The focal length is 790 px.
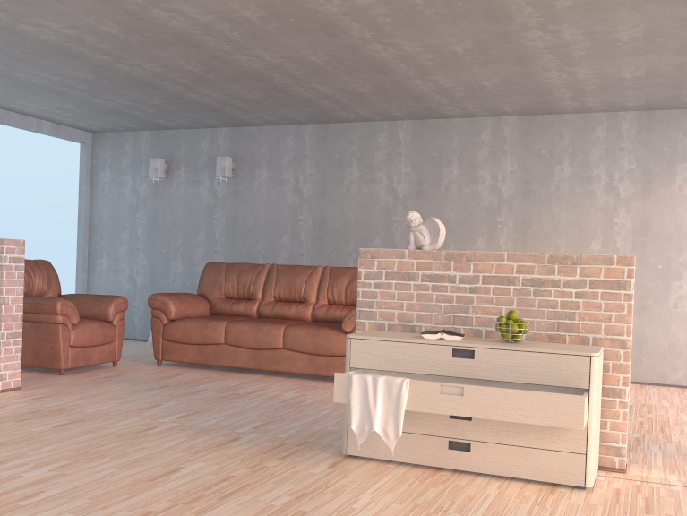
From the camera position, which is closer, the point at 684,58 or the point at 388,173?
the point at 684,58

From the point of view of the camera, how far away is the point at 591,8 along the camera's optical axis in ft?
15.2

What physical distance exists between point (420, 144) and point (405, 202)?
1.94 ft

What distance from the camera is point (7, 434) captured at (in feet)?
13.4

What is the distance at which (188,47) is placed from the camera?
5.66m

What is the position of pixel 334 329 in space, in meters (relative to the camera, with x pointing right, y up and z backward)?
(-0.08, -0.59, -6.55)

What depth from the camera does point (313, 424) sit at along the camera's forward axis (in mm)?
4741

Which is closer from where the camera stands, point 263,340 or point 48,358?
point 48,358

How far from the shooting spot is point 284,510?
9.93ft

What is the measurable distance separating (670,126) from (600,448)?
4.28 metres

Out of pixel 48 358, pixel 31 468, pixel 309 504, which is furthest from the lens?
pixel 48 358

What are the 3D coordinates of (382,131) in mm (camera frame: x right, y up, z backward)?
(392, 1300, -8233)

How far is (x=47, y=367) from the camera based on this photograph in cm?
625

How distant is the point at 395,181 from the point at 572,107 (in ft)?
6.05

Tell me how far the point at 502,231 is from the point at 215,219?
3192mm

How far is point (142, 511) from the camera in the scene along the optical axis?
9.58ft

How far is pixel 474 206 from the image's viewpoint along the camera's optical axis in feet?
25.8

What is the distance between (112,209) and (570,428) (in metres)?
7.09

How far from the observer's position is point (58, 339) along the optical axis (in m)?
6.18

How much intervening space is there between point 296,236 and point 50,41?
11.8ft

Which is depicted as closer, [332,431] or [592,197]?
[332,431]

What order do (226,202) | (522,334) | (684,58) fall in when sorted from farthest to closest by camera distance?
(226,202) > (684,58) > (522,334)

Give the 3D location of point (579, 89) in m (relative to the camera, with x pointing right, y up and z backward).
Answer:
(1.91, 1.37, -6.60)
